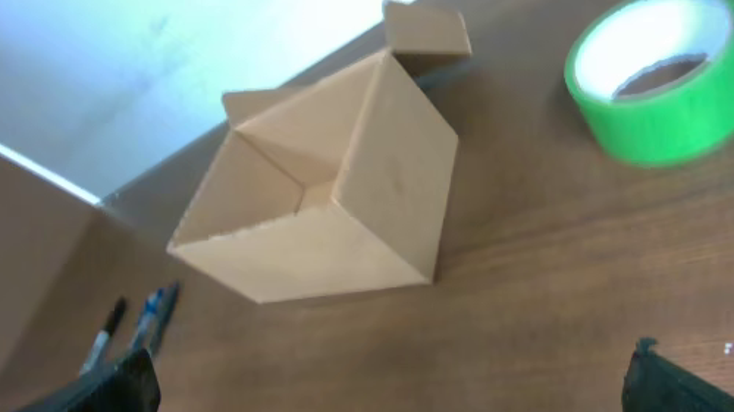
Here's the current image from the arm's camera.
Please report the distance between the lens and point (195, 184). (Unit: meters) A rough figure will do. It's roughly 0.74 meters from the lens.
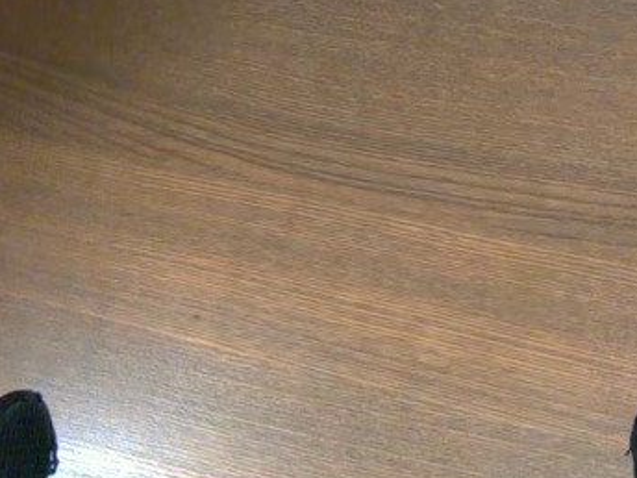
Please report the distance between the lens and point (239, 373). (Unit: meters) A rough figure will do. It's roughly 0.35 meters from the lens.
